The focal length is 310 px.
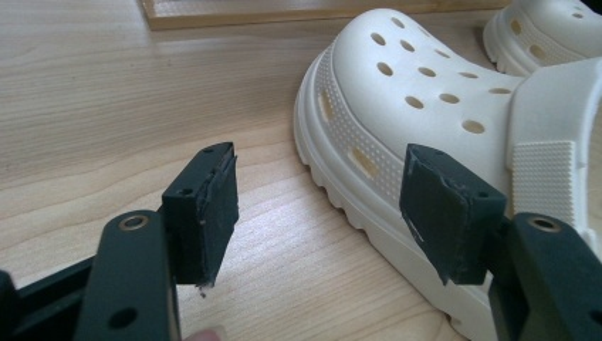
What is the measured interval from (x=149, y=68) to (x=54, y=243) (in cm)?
11.9

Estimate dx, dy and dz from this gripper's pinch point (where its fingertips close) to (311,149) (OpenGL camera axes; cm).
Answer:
(0.1, 0.7, -6.8)

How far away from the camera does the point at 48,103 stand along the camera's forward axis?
168 millimetres

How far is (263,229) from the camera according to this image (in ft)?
0.519

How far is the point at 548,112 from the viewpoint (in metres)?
0.110

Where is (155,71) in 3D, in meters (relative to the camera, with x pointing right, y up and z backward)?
(-0.095, 0.064, -0.200)

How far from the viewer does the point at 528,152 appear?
0.109m

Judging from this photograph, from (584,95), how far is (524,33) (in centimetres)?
24.3

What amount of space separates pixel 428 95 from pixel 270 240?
104 millimetres

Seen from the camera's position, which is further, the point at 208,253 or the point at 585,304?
the point at 208,253

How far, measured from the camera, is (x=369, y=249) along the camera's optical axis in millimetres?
167

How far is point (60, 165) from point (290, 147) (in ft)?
0.393

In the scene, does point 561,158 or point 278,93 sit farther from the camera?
point 278,93

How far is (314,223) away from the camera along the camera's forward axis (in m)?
0.167

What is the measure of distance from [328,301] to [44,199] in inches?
5.50

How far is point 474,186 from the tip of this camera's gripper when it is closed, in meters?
0.050

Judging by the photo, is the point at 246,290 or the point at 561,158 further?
the point at 246,290

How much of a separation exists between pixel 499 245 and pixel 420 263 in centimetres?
7.8

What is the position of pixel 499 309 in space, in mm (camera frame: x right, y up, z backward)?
(45, -32, -70)

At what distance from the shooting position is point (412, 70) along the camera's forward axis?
15.9cm

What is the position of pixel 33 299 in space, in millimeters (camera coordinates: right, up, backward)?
(-53, -25, -61)

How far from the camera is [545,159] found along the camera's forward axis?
10.5cm

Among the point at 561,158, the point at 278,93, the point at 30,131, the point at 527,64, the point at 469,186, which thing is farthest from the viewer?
the point at 527,64

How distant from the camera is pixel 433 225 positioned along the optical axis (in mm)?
89

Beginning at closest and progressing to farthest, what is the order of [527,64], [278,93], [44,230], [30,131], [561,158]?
[561,158] → [44,230] → [30,131] → [278,93] → [527,64]

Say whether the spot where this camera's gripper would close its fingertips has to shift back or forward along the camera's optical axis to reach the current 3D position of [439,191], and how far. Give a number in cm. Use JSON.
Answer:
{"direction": "back", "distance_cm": 2.2}

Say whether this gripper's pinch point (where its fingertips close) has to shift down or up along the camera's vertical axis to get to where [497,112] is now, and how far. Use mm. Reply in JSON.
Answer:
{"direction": "up", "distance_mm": 20}
